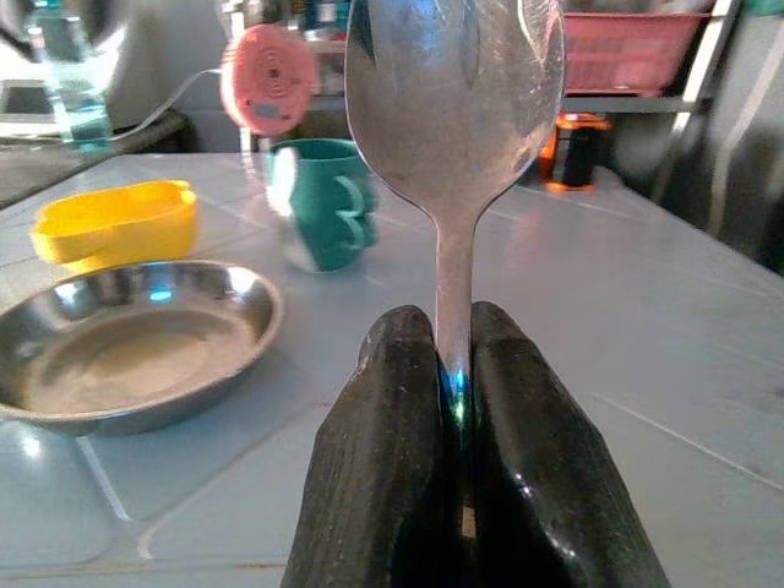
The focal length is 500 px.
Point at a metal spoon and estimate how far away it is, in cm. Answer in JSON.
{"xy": [456, 80], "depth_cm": 10.8}
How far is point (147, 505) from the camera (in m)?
0.205
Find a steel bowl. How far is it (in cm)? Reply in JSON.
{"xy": [126, 349], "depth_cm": 29.4}
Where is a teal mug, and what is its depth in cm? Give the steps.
Position in the image: (320, 192)
Edges: (279, 214), (372, 188)
Size in pixels = √((372 - 279)² + (214 - 188)²) = 97 px
Real size ≈ 7.5 cm
Depth = focal length × real size / size in pixels = 500 × 7.5 / 97 = 38.7 cm
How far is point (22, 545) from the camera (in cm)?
18.9
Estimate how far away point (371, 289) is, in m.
0.383
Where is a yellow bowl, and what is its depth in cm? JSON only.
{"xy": [91, 232], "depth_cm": 31.9}
